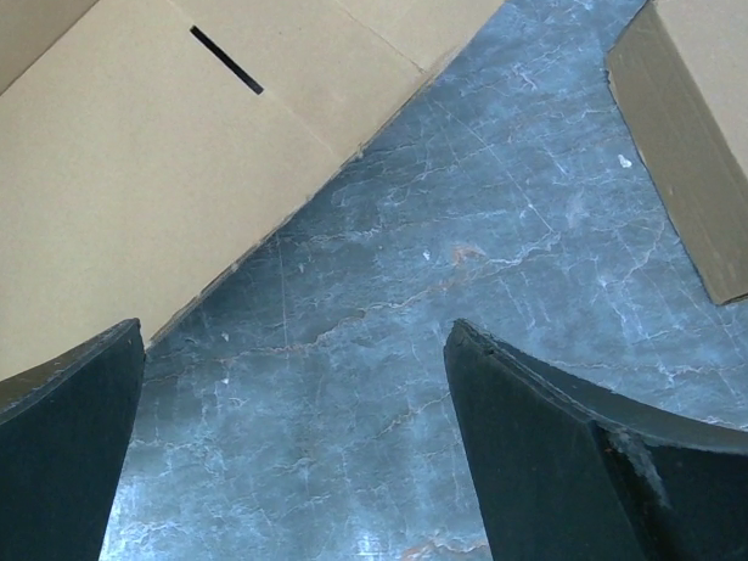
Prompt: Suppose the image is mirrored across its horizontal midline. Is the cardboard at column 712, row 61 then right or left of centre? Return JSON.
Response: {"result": "right"}

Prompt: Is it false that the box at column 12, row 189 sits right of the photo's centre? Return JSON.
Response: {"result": "yes"}

